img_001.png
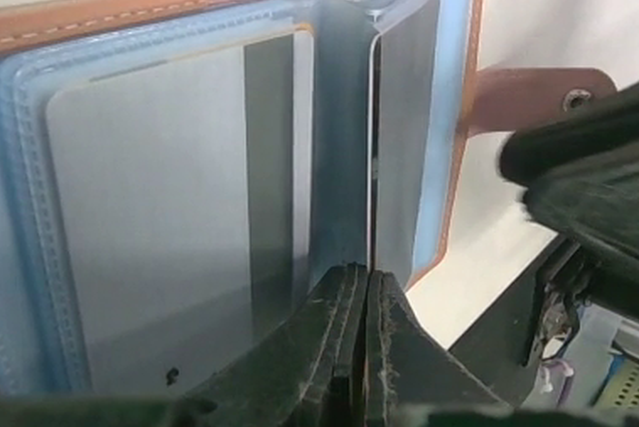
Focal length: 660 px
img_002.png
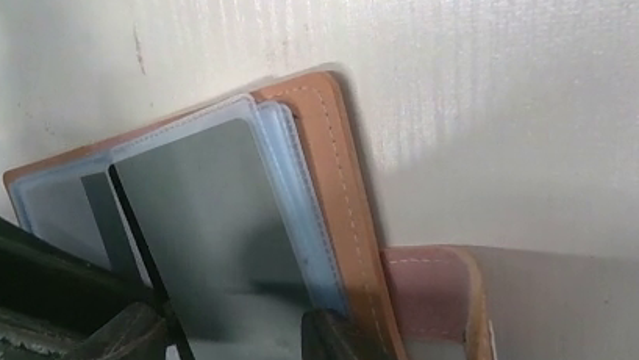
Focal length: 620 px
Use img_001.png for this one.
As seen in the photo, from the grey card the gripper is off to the right.
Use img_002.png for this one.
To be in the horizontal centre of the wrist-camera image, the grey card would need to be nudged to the right.
